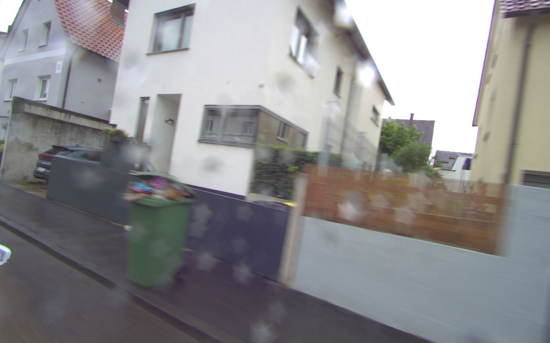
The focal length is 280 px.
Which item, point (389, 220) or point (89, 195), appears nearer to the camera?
point (389, 220)

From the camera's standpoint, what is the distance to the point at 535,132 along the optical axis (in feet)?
20.4

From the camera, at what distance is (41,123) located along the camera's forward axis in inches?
407

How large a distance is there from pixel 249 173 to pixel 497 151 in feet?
19.0

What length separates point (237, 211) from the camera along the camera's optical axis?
4381 millimetres

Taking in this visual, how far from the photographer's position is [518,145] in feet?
20.6

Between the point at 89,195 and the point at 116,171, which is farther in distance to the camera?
the point at 89,195

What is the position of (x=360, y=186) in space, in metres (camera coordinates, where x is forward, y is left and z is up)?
(3.40, -1.02, -0.09)

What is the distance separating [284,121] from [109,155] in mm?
4770

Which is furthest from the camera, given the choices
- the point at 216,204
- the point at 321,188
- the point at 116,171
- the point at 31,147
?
the point at 31,147

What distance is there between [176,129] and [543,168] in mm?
9901

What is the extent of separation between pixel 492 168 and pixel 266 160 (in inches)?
208

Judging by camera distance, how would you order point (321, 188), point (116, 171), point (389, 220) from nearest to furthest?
1. point (389, 220)
2. point (321, 188)
3. point (116, 171)

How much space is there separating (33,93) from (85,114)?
3202mm

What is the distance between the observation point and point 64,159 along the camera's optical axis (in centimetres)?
753

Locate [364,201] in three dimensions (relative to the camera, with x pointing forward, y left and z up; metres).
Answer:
(3.69, -1.15, -0.29)

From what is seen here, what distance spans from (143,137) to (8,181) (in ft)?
17.4

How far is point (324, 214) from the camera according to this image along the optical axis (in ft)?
11.7

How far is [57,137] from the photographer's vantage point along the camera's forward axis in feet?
35.4

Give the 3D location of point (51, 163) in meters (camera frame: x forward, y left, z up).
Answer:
(8.96, 7.13, 0.48)

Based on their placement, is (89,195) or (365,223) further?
(89,195)

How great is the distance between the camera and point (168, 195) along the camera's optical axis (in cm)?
323

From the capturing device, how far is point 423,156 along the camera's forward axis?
1539 centimetres
